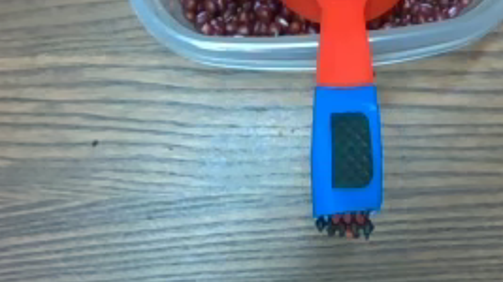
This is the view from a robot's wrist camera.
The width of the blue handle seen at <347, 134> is 2.2cm.
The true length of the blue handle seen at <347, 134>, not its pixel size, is 4.3cm.
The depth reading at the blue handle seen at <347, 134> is 20.2cm.
